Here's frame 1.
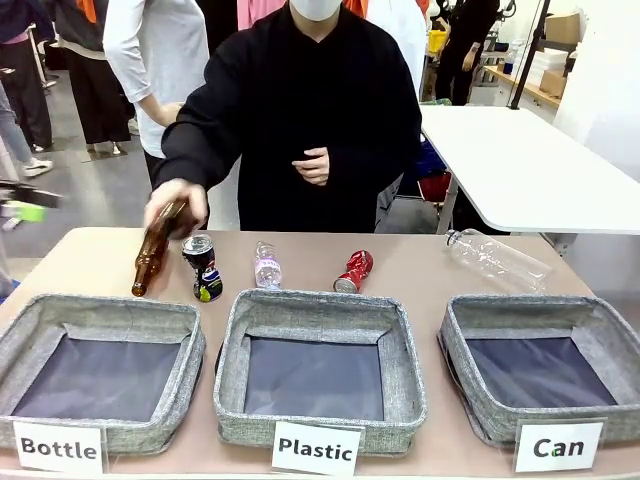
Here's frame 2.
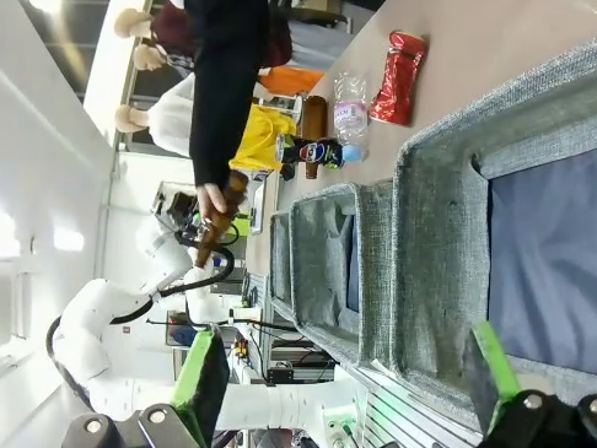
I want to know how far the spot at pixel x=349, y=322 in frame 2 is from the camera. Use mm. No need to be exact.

693 millimetres

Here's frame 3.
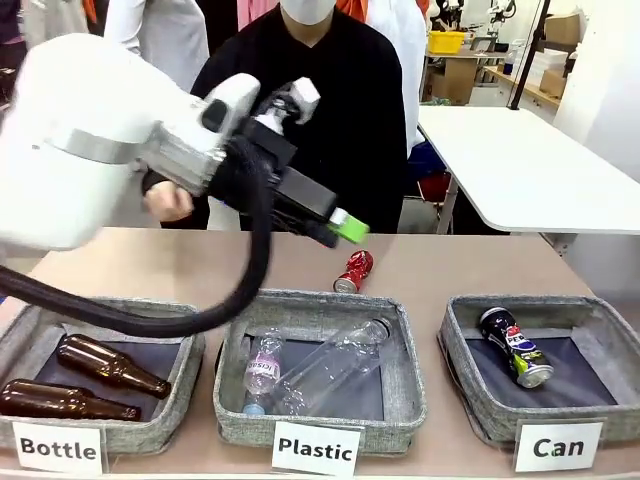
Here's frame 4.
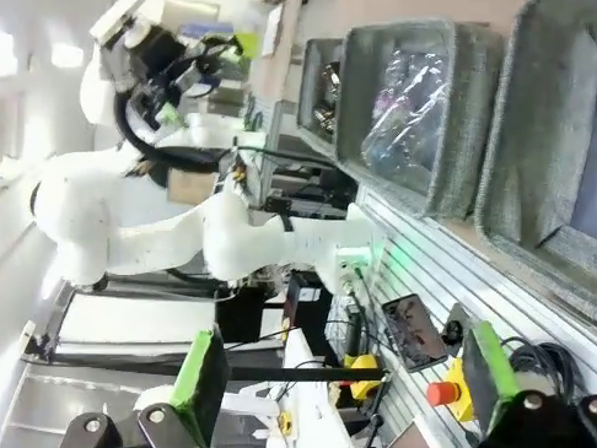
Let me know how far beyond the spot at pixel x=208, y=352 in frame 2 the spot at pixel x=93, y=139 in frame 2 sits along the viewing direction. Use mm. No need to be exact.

4675 millimetres

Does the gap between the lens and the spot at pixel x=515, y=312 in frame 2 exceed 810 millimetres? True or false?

false

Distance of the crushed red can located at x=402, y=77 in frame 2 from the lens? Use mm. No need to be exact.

552 millimetres

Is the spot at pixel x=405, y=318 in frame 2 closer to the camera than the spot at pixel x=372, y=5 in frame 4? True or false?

true

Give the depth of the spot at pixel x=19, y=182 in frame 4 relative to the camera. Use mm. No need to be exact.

2934 millimetres

